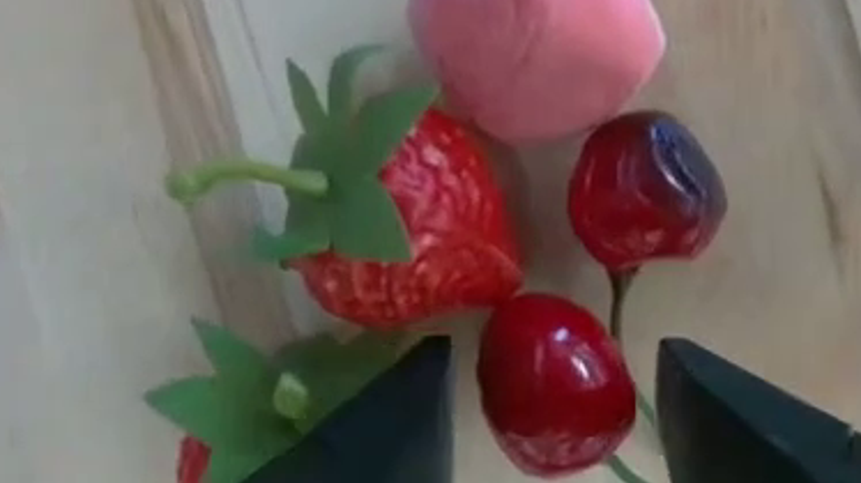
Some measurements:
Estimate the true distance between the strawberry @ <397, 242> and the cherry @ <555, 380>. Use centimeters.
2.9cm.

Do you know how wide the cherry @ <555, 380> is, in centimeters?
2.0cm.

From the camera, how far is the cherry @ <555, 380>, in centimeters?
10.1cm.

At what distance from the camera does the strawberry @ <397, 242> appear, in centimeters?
9.0cm.

